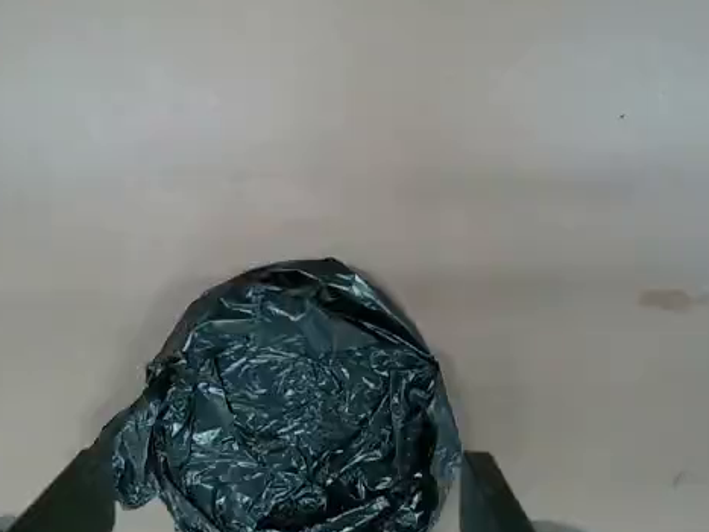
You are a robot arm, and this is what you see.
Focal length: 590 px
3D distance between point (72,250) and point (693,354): 64.4 cm
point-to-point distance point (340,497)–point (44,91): 50.7 cm
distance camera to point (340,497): 62.9 cm
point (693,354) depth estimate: 62.6 cm
